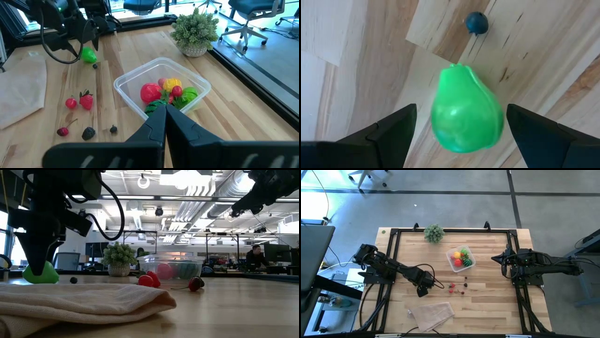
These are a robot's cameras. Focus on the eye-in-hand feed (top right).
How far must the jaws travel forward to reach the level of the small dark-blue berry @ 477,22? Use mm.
8 mm
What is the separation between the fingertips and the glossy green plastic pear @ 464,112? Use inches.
0.7 in
